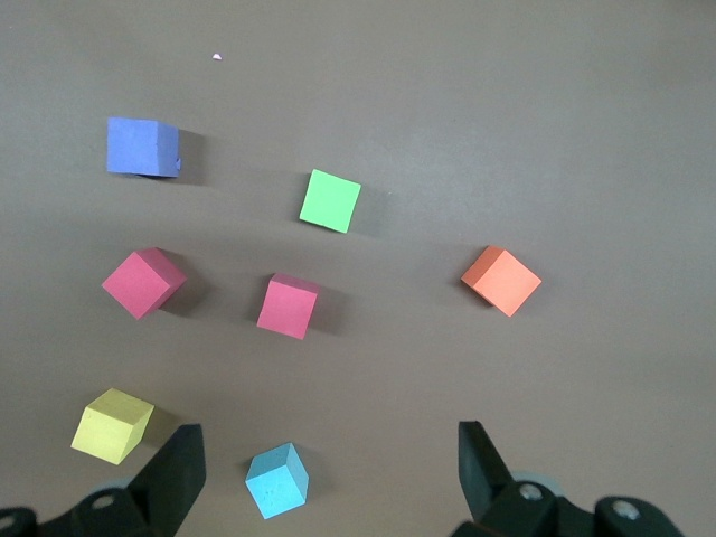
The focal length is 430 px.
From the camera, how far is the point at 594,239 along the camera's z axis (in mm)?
572

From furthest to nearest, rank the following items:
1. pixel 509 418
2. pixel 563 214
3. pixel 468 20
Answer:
pixel 509 418 → pixel 563 214 → pixel 468 20

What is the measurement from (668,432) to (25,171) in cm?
94.5

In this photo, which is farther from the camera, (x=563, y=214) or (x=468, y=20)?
(x=563, y=214)

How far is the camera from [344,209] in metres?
0.503

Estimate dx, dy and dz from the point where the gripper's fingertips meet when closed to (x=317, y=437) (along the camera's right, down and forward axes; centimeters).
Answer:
(-5.0, 17.7, 44.6)

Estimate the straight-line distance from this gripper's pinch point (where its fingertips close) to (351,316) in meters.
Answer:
0.420

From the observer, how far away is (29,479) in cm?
61.4

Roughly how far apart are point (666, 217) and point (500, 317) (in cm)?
25.4

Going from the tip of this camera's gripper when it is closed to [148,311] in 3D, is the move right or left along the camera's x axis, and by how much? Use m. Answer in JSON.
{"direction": "left", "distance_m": 0.248}

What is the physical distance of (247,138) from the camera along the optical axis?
548mm

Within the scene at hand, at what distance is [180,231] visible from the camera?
0.564m

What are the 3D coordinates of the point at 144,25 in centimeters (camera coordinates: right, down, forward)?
(-26.5, -30.1, 52.6)

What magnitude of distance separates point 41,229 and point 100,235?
76mm

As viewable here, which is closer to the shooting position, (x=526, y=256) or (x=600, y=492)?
(x=526, y=256)

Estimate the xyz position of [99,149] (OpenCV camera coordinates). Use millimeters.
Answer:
(-334, -154, 547)

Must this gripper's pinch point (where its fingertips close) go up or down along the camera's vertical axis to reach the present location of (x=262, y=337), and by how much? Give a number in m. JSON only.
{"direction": "down", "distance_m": 0.031}

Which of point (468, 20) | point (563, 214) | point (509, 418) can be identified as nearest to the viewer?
point (468, 20)

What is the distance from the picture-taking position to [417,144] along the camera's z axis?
552 millimetres

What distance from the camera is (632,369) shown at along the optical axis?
0.600 metres

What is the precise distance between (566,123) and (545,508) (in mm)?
558

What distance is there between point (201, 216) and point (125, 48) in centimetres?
22.3

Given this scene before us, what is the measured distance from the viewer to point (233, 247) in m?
0.568

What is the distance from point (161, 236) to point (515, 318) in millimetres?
484

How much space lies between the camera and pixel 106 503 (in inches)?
3.98

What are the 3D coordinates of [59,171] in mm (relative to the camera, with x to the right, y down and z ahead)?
(-386, -127, 551)
